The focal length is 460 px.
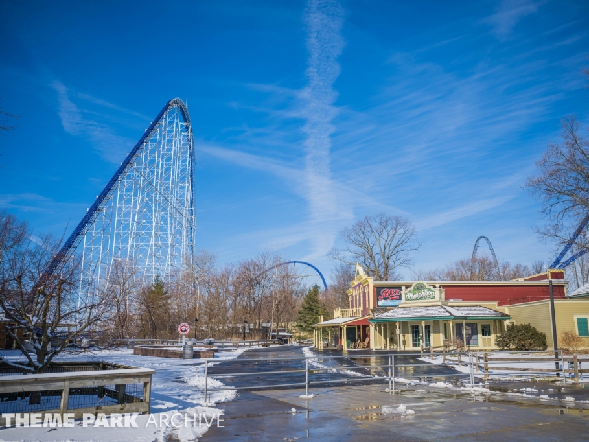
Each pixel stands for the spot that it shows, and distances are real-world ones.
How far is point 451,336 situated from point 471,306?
13.7ft

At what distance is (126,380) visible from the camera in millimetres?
8399

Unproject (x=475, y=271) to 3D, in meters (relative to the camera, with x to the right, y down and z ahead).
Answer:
(28.39, 7.90, 71.12)

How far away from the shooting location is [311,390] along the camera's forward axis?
12811 millimetres

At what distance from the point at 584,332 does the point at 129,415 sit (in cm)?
3044

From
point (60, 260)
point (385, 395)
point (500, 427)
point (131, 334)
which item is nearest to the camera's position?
point (500, 427)

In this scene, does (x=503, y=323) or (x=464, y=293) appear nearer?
(x=503, y=323)

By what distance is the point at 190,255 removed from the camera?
54387 millimetres

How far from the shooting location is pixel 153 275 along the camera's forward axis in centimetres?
4504

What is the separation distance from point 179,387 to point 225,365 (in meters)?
9.20

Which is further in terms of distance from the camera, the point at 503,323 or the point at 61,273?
the point at 503,323

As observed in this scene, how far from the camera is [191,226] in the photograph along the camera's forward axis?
167 ft

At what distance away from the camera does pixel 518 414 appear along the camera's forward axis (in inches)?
359

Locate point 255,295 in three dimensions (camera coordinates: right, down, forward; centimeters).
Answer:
(-531, 1027, 6284)

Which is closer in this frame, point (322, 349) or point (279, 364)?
point (279, 364)

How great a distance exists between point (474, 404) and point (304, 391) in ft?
14.5

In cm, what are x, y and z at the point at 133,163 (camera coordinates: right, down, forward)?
(-1436, -512, 4128)

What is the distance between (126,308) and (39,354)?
36.9 m

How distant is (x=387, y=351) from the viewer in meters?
31.9

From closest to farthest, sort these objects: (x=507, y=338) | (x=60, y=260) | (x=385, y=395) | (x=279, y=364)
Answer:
1. (x=385, y=395)
2. (x=60, y=260)
3. (x=279, y=364)
4. (x=507, y=338)

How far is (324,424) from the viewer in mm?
8308

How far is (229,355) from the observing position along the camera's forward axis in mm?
31950

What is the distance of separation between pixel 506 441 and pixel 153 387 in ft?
32.5
